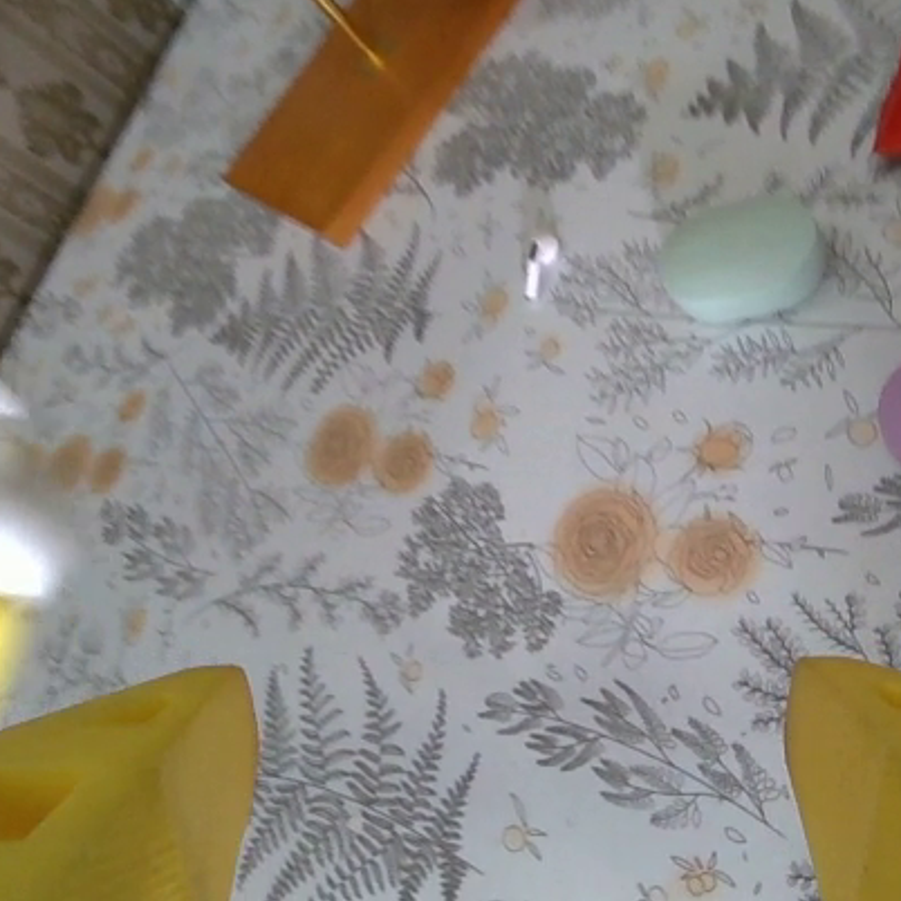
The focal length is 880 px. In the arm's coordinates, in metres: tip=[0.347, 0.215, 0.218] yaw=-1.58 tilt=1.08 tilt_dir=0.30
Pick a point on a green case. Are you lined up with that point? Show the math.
Green case: at (745, 261)
Where the gripper would land if lowered vertically: (885, 826)
Gap right in the image ≈ -0.001 m
Gap up in the image ≈ 0.179 m
Image right, in the arm's axes = (cos(yaw), sin(yaw)) = (cos(-1.58), sin(-1.58)) = (-0.009, -1.000)
Image up, in the arm's axes = (-sin(yaw), cos(yaw)) = (1.000, -0.009)
Move = gap right × image right + gap up × image up = -0.001 × (-0.009, -1.000) + 0.179 × (1.000, -0.009) = (0.179, -0.001) m
Goal = tip + move = (0.347, 0.215) + (0.179, -0.001) = (0.526, 0.214) m
Length of the move = √(0.179² + (-0.001)²) = 0.179 m
Lined up (within 0.02 m)? 0.179 ≥ 0.02, so no
